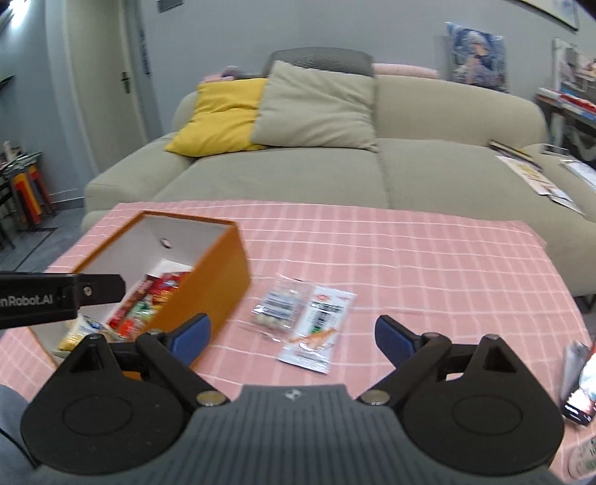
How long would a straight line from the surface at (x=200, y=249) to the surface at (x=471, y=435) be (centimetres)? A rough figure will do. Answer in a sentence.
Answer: My estimate is 44 centimetres.
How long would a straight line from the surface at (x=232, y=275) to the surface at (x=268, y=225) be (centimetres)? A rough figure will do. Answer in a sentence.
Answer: My estimate is 21 centimetres.
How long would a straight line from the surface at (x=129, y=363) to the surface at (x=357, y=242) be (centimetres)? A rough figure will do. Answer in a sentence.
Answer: My estimate is 46 centimetres.
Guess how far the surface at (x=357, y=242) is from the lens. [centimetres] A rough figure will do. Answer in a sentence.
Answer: It's 50 centimetres away.
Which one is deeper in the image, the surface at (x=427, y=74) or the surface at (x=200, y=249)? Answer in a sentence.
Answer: The more distant is the surface at (x=427, y=74).
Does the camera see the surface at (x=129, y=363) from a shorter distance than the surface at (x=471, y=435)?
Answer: no
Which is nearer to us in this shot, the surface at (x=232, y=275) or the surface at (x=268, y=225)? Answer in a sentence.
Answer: The surface at (x=232, y=275) is nearer the lens.
